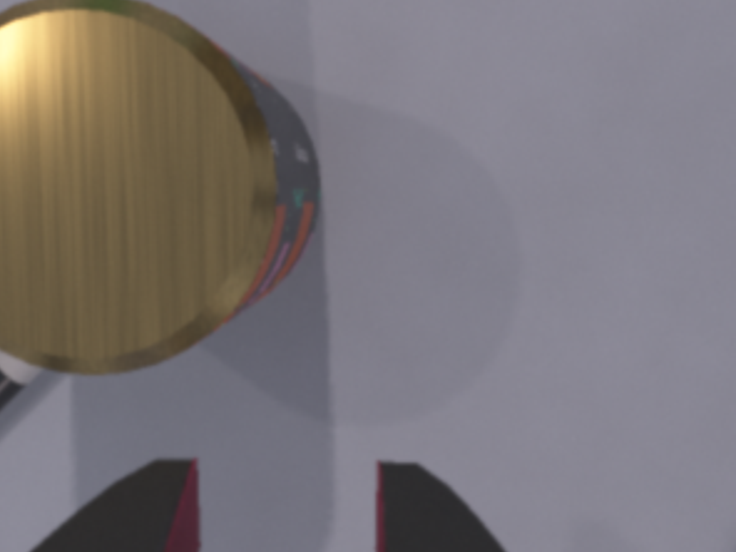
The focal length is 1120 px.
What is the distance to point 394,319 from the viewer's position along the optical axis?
0.323 meters

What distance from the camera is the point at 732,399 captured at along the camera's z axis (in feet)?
1.053

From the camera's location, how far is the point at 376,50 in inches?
12.51

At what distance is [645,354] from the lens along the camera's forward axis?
32.1 cm

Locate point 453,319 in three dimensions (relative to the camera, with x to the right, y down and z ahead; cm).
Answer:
(2.5, 1.3, 32.3)

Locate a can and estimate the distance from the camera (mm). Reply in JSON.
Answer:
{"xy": [103, 182], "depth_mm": 213}

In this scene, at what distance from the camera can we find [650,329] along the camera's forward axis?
1.051 ft

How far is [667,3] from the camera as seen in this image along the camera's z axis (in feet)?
1.029

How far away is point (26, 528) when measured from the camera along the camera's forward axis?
1.092 ft

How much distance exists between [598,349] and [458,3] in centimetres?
10.5

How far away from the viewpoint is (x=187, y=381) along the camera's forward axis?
32.7 centimetres

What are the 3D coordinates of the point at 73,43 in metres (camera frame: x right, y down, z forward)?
(-0.055, -0.044, 0.211)
